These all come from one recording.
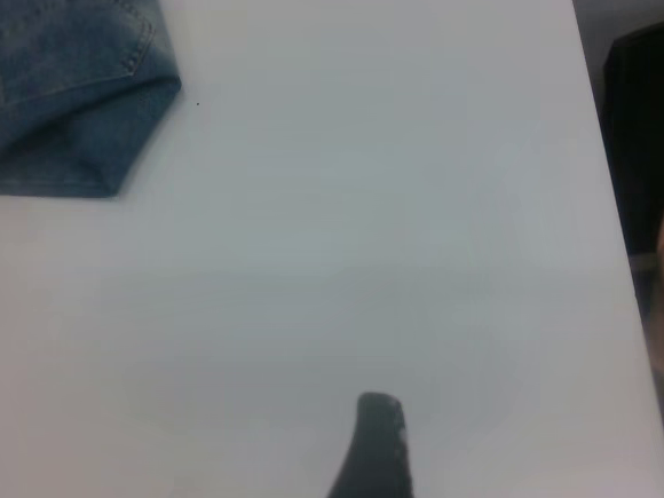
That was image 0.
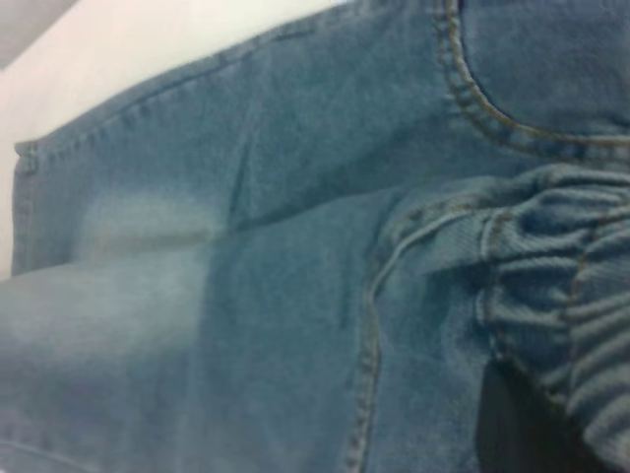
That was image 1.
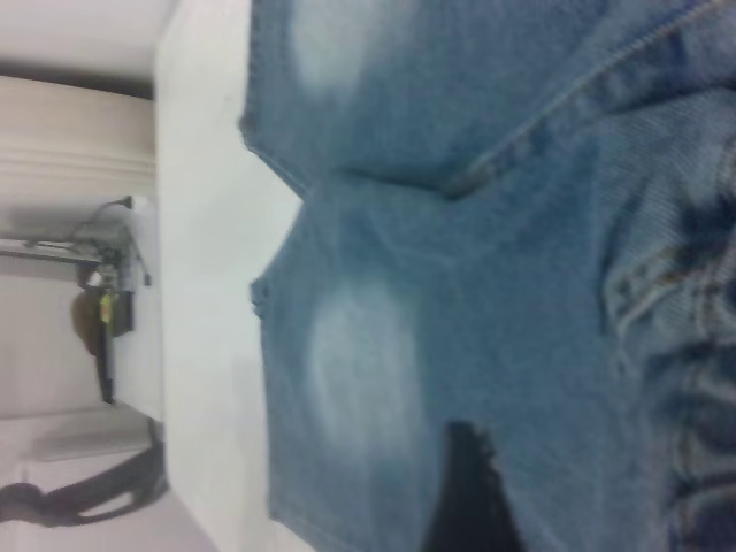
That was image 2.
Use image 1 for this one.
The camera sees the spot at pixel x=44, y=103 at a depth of fifty-three centimetres.
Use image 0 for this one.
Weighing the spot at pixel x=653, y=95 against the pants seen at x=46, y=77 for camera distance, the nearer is the pants seen at x=46, y=77.
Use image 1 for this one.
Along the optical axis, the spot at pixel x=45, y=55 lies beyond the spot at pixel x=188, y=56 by thirteen centimetres.
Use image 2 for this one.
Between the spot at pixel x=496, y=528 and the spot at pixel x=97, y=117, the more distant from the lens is the spot at pixel x=97, y=117.
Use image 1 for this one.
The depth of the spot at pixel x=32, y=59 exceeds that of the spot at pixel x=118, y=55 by nine centimetres.
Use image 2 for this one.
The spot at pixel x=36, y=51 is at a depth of eighty-eight centimetres.
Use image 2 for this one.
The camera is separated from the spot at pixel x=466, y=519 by nine centimetres.
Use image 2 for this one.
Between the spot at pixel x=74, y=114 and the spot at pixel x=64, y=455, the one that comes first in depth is the spot at pixel x=74, y=114.
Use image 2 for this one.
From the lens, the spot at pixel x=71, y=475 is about two hundred forty centimetres away.
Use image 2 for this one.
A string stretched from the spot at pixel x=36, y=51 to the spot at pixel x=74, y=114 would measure nine centimetres.
